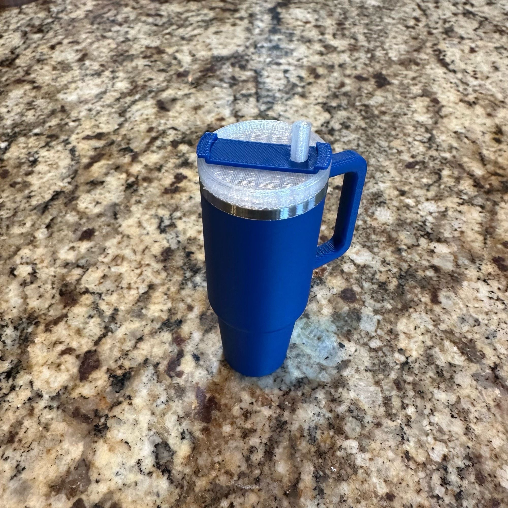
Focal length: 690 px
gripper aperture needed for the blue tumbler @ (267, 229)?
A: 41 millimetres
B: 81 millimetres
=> A
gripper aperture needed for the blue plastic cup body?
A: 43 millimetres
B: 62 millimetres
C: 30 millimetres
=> C
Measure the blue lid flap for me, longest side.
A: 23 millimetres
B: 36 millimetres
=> B
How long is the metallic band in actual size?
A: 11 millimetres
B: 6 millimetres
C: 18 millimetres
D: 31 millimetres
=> D
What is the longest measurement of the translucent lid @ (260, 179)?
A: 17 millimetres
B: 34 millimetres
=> B
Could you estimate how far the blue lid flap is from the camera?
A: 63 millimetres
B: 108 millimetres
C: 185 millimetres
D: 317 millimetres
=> C
